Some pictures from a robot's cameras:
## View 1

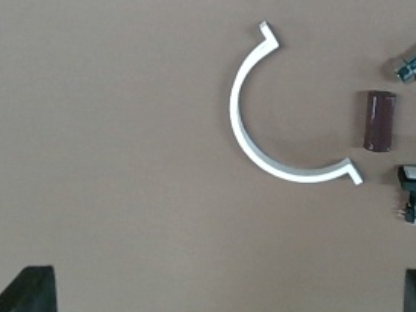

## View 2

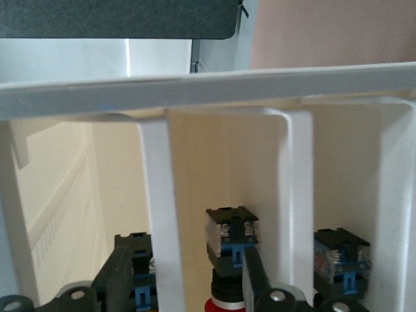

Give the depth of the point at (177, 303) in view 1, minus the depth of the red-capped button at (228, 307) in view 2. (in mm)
490 millimeters
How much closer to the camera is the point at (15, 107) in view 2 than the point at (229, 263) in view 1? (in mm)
584 millimeters
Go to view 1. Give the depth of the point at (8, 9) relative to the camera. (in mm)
640 millimeters
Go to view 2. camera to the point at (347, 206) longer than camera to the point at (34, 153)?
yes
